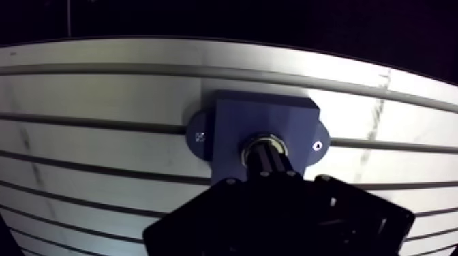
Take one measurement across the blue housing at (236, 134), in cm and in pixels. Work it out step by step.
Physical size ≈ 11.2 cm
Edges: (186, 139), (324, 126)
Size in the image = sqrt((324 - 186)^2 + (139 - 126)^2) = 139 px
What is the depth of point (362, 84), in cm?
19.0
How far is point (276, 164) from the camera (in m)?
0.150
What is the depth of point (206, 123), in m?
0.200
